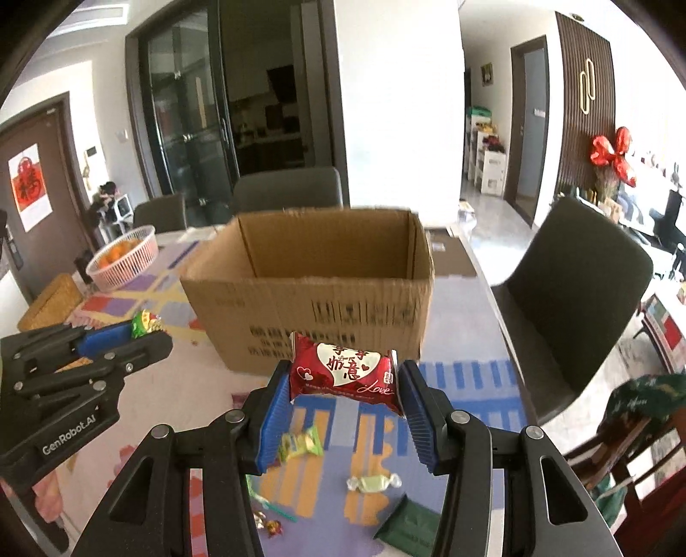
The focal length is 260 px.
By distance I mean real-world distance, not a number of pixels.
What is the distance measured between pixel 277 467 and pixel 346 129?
1.358 metres

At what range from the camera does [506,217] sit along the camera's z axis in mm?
2441

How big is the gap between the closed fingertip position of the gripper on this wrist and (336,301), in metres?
0.081

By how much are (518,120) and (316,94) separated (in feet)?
8.810

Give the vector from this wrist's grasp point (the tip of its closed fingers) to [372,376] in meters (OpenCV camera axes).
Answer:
(0.010, -0.003, -0.024)

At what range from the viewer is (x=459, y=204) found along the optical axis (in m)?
1.933

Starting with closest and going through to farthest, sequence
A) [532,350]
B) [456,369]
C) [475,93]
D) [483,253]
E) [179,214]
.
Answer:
[456,369] < [532,350] < [179,214] < [483,253] < [475,93]

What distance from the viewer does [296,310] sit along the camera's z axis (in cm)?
21.7

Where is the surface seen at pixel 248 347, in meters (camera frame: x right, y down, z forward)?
(-0.105, 0.056, 0.266)

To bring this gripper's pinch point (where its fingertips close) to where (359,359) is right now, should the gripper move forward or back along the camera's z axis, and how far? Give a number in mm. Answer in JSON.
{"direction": "back", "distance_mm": 21}

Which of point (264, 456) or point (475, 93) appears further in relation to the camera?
point (475, 93)

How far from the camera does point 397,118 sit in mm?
1063

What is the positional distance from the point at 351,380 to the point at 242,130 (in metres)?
4.113

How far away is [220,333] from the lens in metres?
0.257

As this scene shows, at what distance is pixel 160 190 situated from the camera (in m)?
1.572

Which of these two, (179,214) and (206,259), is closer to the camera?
(206,259)

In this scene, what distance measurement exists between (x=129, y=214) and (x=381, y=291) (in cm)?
240.3

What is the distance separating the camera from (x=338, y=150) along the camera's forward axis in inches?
47.75

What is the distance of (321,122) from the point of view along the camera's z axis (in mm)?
1262

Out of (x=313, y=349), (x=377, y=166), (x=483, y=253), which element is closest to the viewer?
(x=313, y=349)

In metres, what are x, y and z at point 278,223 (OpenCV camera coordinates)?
(-0.089, -0.092, 0.324)

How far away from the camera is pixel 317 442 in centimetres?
23.3

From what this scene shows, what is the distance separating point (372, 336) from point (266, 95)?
3878 mm

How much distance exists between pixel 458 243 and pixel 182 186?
1960mm

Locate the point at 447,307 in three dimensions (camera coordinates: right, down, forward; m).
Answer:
(0.153, 0.019, 0.380)

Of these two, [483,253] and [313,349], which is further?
[483,253]

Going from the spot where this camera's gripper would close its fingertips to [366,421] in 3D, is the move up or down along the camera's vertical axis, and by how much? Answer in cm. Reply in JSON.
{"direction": "down", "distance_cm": 9.7}
